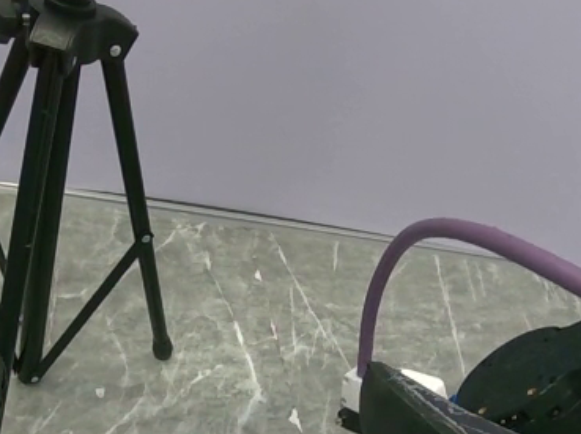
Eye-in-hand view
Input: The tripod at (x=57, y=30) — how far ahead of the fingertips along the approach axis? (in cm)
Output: Close to 20.9 centimeters.
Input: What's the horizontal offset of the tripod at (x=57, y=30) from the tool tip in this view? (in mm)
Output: Estimate: 68 millimeters left.
